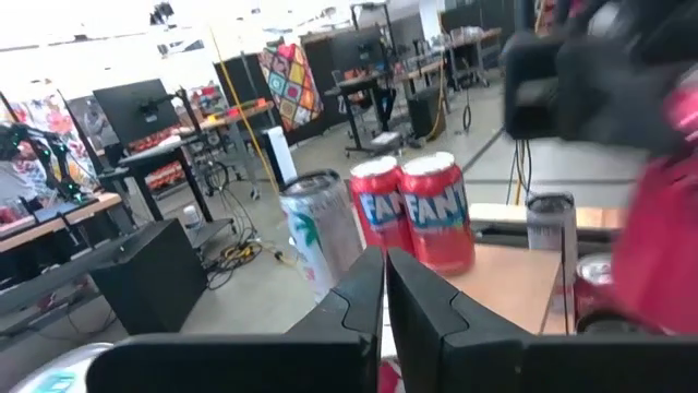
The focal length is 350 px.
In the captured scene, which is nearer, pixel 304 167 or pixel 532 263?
pixel 532 263

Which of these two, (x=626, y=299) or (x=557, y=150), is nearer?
(x=626, y=299)

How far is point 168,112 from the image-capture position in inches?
117.78

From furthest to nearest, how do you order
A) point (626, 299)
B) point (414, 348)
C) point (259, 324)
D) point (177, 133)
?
point (177, 133), point (259, 324), point (626, 299), point (414, 348)

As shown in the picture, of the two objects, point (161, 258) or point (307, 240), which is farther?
point (161, 258)

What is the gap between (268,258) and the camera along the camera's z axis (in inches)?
107.62

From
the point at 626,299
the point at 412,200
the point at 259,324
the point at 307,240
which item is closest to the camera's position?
the point at 626,299

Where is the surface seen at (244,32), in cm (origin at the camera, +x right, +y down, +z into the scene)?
(-160.6, -250.5, 525.6)

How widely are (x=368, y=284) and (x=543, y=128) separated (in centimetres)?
18.9

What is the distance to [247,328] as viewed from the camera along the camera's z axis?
2026 millimetres

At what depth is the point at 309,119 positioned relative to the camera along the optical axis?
5.714 metres

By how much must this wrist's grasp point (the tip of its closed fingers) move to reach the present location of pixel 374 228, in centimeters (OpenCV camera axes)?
(1.5, 1.4, 29.2)

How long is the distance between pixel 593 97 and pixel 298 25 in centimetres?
592.7

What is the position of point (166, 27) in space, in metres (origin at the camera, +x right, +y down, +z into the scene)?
(-2.662, -2.460, 5.012)

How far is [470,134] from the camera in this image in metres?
4.160

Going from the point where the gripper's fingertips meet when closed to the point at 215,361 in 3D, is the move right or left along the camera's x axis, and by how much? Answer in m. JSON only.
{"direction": "left", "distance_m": 0.024}

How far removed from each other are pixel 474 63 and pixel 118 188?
491.2 centimetres

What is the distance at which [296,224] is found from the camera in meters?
0.286

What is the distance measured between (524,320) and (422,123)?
427.4 centimetres

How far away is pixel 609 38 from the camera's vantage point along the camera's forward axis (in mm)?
177

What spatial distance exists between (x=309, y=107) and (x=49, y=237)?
4047 mm

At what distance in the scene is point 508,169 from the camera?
305.9 cm

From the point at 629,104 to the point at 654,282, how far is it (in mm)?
84

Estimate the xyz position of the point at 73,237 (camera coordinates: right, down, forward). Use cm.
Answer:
(-181.2, 24.5, 227.4)

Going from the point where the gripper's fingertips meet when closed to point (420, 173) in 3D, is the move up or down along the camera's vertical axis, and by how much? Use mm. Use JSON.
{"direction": "up", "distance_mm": 45}

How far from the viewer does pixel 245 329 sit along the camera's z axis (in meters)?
2.018

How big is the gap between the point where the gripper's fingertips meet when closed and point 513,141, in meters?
0.163
